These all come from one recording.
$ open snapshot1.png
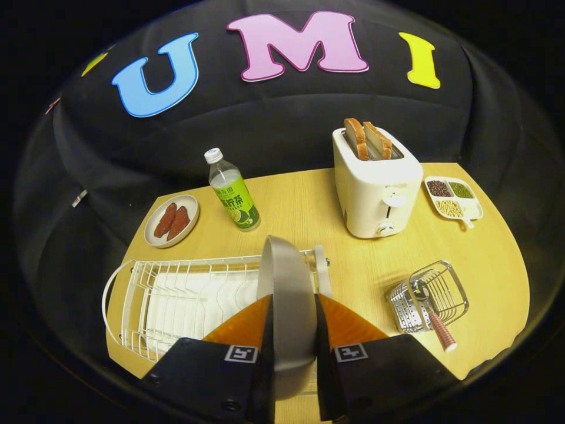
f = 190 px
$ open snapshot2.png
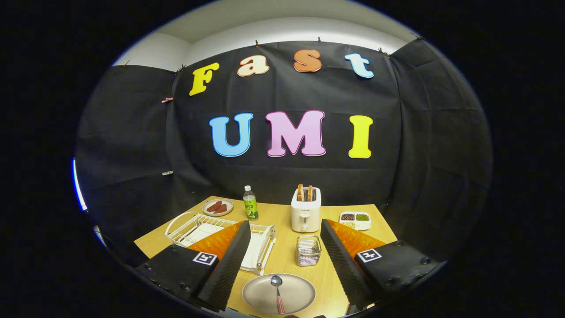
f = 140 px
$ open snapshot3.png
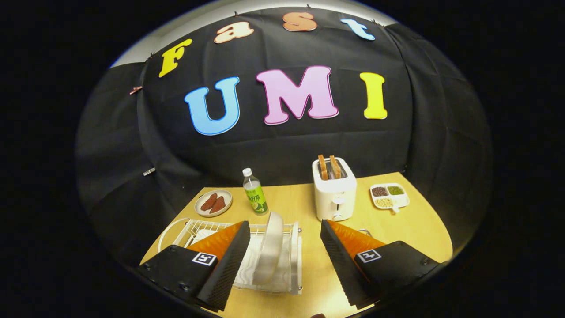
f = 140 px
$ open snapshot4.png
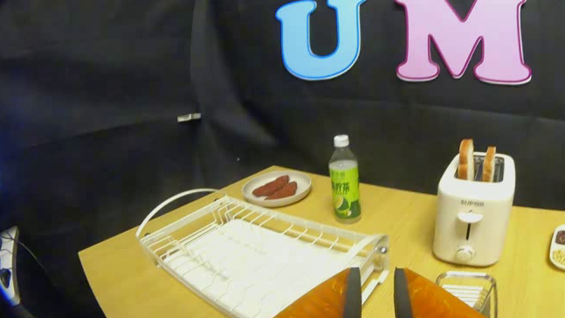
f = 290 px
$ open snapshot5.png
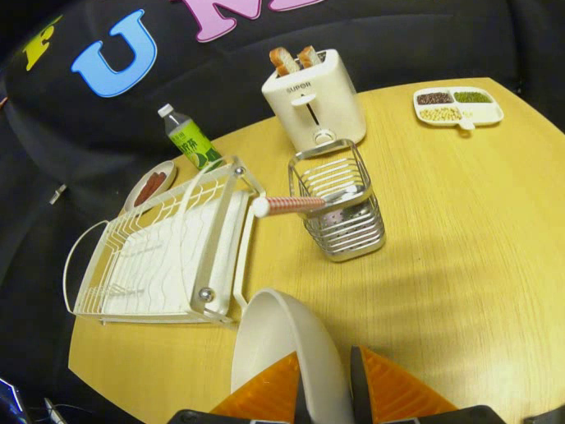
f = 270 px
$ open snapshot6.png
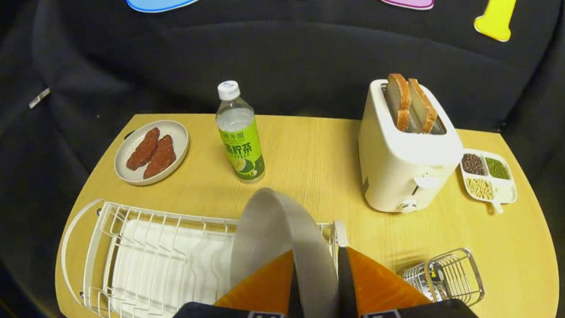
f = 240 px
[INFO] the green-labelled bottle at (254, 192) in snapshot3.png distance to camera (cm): 46.3
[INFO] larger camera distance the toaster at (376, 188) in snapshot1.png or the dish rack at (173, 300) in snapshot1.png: dish rack
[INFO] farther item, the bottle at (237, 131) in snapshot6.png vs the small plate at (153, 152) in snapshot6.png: small plate
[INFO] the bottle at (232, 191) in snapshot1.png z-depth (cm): 33.3
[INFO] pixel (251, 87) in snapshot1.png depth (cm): 39.8
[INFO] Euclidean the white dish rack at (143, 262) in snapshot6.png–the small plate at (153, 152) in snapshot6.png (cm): 27.6
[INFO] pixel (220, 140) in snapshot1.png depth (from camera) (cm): 51.6
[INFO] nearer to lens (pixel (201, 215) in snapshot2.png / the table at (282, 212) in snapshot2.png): pixel (201, 215) in snapshot2.png
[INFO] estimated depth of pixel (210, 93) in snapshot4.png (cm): 113.7
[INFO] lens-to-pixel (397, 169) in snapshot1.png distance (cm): 23.3
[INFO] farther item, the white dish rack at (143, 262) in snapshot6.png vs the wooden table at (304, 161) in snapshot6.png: wooden table
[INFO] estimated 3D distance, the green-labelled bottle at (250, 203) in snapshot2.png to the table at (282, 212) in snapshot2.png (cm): 21.3
